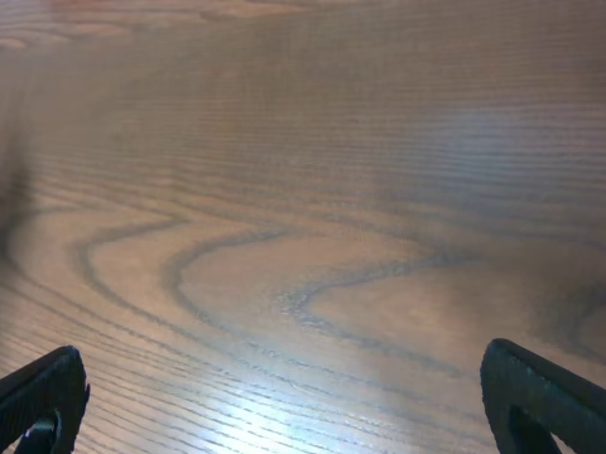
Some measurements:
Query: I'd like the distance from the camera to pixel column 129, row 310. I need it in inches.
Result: approx. 11.4 inches
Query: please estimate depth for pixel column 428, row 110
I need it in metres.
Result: approx. 0.261 metres
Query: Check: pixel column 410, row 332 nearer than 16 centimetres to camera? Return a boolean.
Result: false
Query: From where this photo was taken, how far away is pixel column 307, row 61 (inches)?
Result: approx. 11.9 inches
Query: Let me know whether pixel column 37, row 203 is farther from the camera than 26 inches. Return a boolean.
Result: false
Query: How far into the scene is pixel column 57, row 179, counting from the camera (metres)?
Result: approx. 0.355 metres
